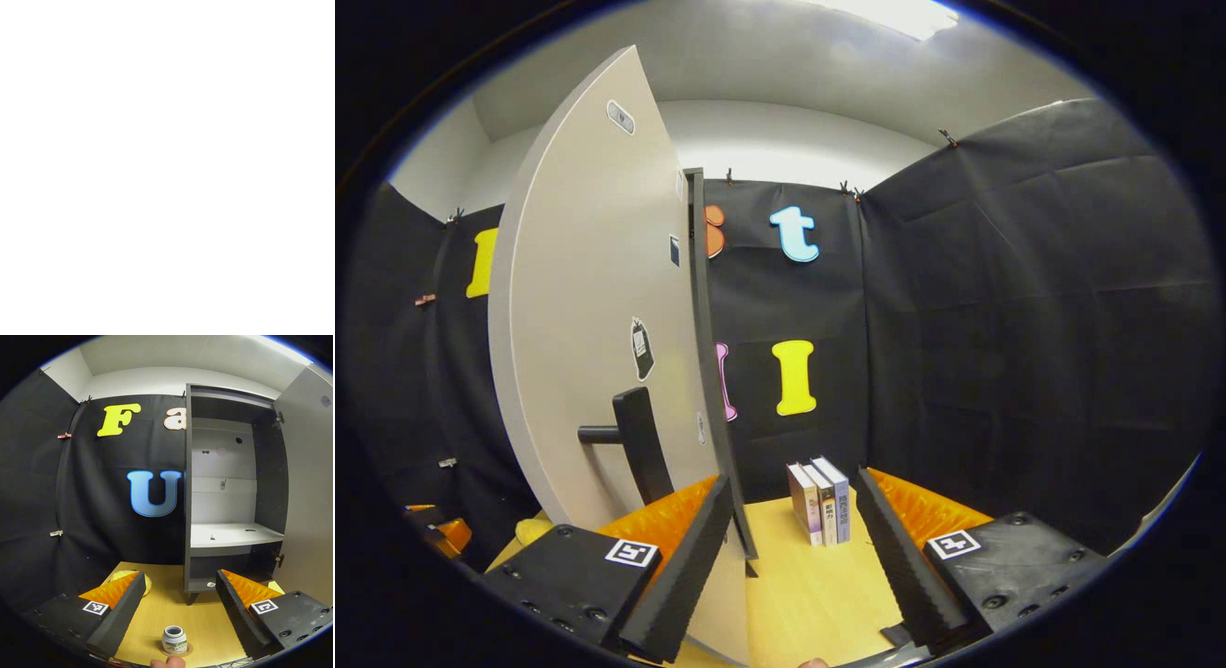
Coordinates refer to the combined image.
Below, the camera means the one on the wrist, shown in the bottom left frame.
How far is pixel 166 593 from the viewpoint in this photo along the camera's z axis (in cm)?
54.2

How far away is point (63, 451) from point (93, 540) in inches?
28.28

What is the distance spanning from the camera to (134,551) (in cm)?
84.0

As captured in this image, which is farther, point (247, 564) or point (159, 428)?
point (159, 428)

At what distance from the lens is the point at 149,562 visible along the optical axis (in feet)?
2.768

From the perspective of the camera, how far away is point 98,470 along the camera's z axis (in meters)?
0.833

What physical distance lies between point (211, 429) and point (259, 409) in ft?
0.900

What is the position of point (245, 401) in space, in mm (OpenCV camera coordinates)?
(301, -460, 394)

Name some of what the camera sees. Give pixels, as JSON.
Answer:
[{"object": "coaster", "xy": [188, 650]}]

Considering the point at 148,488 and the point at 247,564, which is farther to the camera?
the point at 148,488

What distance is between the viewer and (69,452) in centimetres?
82.5

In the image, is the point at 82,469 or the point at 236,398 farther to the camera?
the point at 82,469

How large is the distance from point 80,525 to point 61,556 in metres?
0.319

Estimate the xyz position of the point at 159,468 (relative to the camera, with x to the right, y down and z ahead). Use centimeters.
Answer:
(-4.4, -21.4, 83.7)

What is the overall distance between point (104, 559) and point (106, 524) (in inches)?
11.01

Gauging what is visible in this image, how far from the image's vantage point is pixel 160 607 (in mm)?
446

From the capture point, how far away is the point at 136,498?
83.2 cm

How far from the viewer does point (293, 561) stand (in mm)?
294
